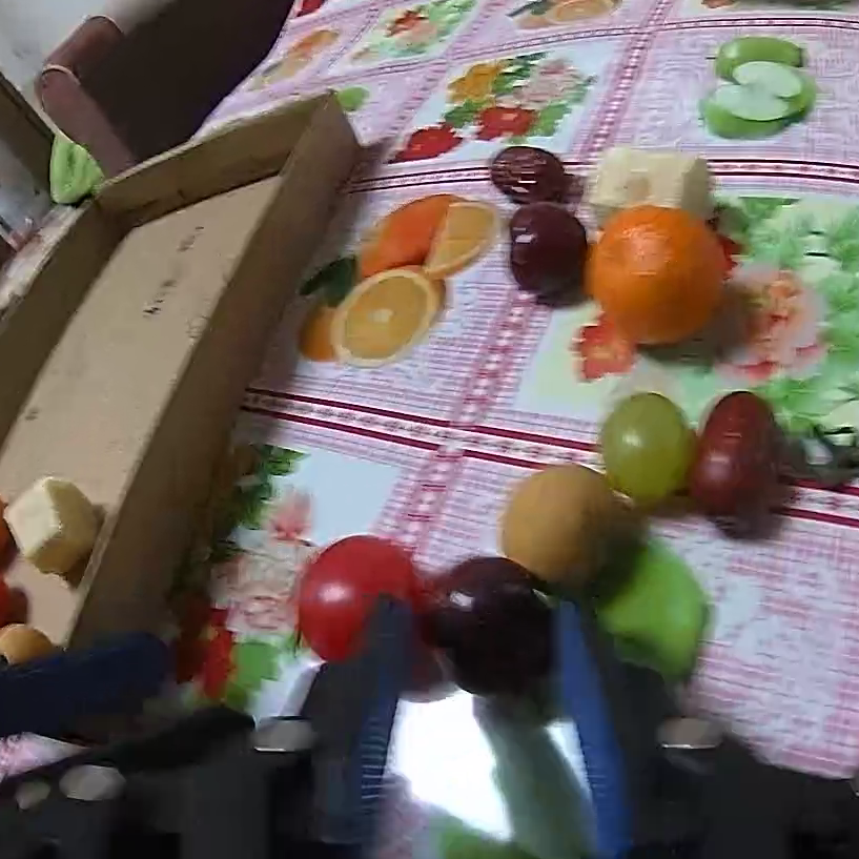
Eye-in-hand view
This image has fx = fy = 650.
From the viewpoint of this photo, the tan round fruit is thirteen centimetres away.
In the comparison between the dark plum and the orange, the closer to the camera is the dark plum.
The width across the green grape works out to two centimetres.
